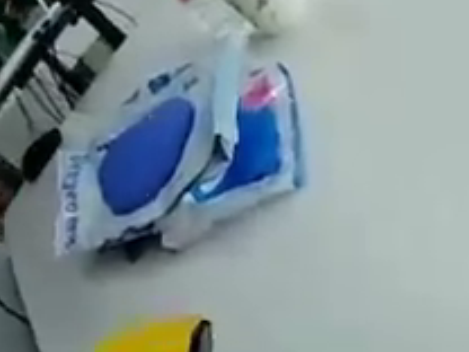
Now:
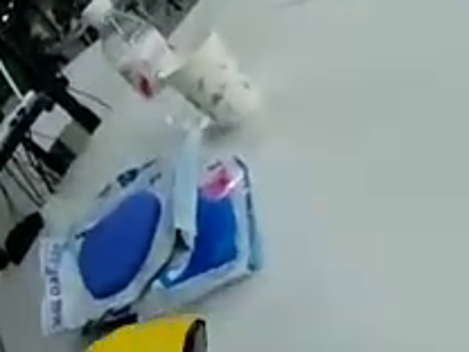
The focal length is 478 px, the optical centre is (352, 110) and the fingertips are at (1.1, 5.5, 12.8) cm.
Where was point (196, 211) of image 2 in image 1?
[236, 118]
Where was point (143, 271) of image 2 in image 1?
[172, 183]
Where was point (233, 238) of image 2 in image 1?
[276, 149]
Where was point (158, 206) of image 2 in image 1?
[193, 114]
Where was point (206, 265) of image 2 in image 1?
[244, 178]
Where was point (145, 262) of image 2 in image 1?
[175, 174]
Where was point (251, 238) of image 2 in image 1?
[296, 150]
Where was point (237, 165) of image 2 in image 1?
[281, 73]
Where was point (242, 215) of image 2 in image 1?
[286, 126]
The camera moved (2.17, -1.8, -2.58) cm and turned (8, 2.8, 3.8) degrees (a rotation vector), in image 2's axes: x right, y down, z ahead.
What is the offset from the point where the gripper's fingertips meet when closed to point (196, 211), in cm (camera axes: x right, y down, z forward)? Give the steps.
In image 1: (236, 118)
Lens distortion: too large to triangulate
Depth ≈ 29.9 cm
Right of the camera ≈ -10.3 cm
Down from the camera ≈ 6.7 cm
Offset = (right, down, depth) - fingertips = (-10.3, 6.7, 29.9) - (1.1, 5.5, 12.8) = (-11.4, 1.2, 17.1) cm
Would closing now pinch that exact spot? no
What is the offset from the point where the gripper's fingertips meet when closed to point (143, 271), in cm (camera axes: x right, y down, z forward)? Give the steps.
In image 1: (172, 183)
Lens distortion: too large to triangulate
Depth ≈ 29.7 cm
Right of the camera ≈ -14.6 cm
Down from the camera ≈ 11.2 cm
Offset = (right, down, depth) - fingertips = (-14.6, 11.2, 29.7) - (1.1, 5.5, 12.8) = (-15.7, 5.7, 16.9) cm
Would closing now pinch that exact spot? no
